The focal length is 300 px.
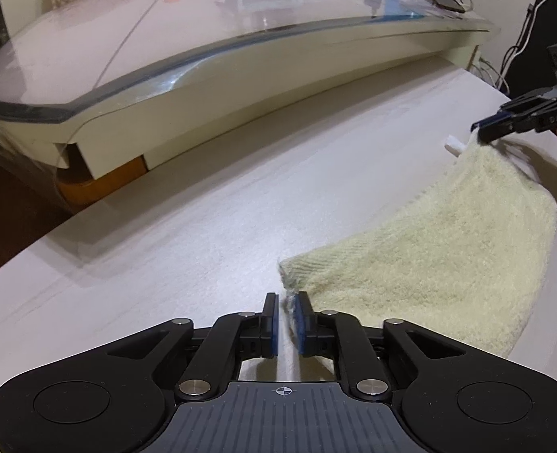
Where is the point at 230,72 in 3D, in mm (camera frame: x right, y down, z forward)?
(-39, -125, 221)

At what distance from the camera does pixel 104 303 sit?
18.3 cm

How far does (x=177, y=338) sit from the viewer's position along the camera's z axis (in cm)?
8.1

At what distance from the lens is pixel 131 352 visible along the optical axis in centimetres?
7.5

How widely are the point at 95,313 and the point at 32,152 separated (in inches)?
5.33

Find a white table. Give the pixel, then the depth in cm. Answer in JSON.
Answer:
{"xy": [161, 251], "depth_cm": 21.1}

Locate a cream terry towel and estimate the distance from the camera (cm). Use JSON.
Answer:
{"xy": [455, 251], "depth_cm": 20.2}

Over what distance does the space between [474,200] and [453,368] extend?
0.237 metres

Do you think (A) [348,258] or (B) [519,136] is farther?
(B) [519,136]

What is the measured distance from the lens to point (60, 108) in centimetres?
16.4

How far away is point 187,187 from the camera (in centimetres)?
24.8

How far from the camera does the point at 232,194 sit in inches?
9.69

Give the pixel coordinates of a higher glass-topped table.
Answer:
[222,66]

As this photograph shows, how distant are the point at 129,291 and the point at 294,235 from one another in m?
0.127

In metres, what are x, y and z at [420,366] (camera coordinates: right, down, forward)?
(0.035, 0.035, 0.064)

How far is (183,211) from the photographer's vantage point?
0.232 m

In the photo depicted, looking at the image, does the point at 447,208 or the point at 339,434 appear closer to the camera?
the point at 339,434

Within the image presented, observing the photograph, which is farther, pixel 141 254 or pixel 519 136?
pixel 519 136

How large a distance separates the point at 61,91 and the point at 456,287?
0.335m

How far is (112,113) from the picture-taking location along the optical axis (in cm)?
17.6
